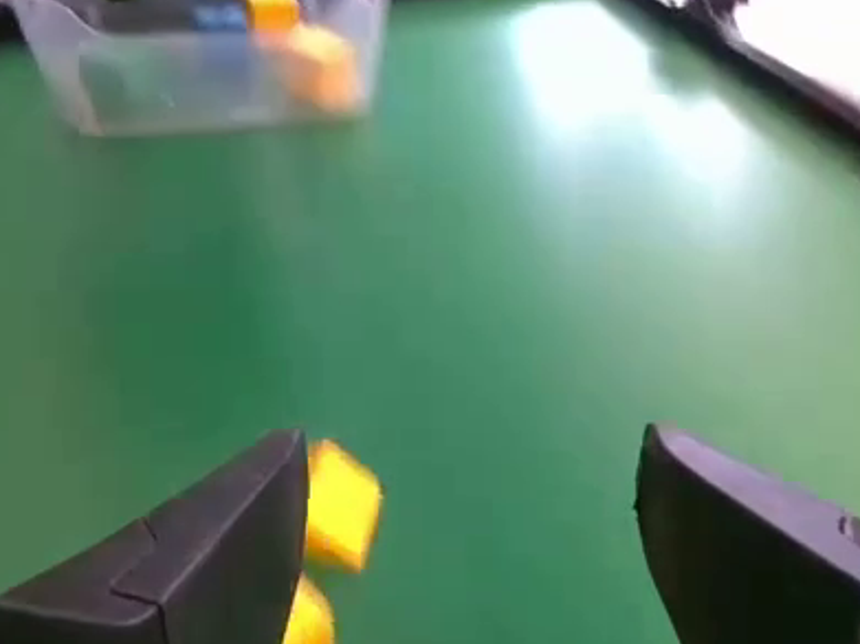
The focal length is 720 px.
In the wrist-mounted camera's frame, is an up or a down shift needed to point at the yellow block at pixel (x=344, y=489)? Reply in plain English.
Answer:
Direction: down.
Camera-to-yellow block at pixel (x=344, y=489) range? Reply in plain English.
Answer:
24.8 cm or so.
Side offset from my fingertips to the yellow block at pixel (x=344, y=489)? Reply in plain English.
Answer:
3.3 cm left.
